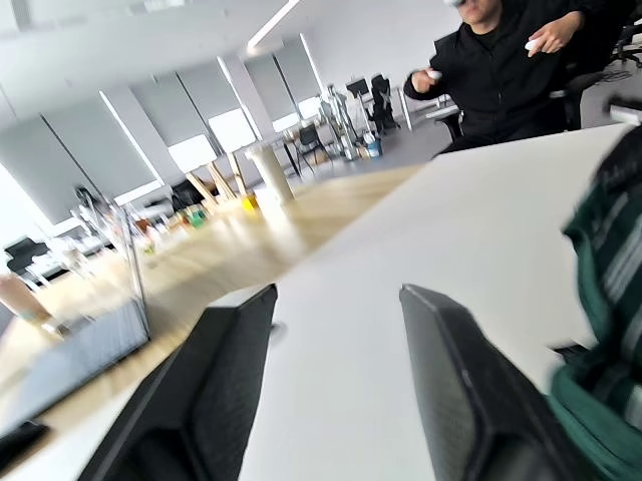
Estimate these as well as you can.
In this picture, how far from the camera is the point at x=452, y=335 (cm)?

7

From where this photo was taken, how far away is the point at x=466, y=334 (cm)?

7

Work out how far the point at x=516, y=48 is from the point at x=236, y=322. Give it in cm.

161

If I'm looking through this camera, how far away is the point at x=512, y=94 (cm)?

129

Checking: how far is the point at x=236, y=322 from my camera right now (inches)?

3

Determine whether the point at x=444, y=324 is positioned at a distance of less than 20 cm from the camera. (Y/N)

Y

